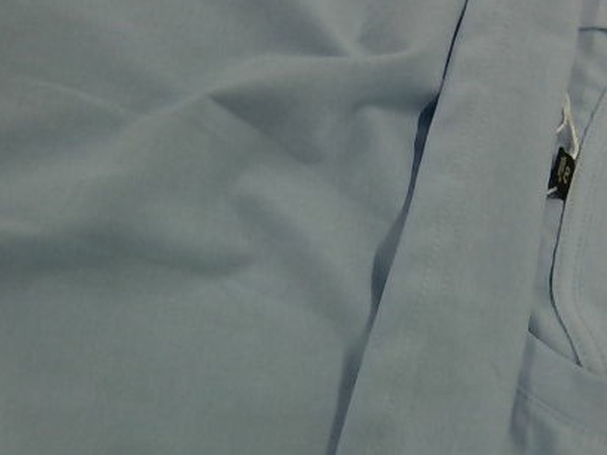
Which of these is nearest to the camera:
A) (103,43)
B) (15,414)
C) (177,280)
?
(15,414)

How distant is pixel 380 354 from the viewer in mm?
224

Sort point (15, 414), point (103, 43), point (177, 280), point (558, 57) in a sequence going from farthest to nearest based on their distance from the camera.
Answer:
point (558, 57), point (103, 43), point (177, 280), point (15, 414)

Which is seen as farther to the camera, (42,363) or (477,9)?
(477,9)

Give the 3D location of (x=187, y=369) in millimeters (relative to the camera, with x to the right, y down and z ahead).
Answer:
(-36, 44, 211)

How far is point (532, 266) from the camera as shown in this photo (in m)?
0.239

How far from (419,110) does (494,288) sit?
7.2 cm

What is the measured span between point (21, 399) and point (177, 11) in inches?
5.69

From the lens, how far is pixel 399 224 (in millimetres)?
243

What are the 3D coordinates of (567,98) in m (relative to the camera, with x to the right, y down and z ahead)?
(0.103, -0.051, 0.275)

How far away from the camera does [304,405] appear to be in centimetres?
21.6

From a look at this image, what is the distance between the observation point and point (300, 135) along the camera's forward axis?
24.4cm

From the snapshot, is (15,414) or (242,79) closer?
(15,414)

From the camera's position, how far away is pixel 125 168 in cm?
22.7

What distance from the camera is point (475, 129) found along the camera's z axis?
10.20 inches

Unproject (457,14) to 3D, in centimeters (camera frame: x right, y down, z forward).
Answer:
(6.1, -8.4, 27.8)

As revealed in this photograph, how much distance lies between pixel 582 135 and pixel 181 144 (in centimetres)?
15.4

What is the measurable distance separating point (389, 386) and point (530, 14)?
0.163 metres

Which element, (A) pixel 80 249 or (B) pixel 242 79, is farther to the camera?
(B) pixel 242 79

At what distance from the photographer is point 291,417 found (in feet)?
0.702

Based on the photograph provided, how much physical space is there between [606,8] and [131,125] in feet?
0.662

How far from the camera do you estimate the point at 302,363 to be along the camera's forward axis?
8.66 inches

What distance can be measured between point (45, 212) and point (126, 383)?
6.1cm
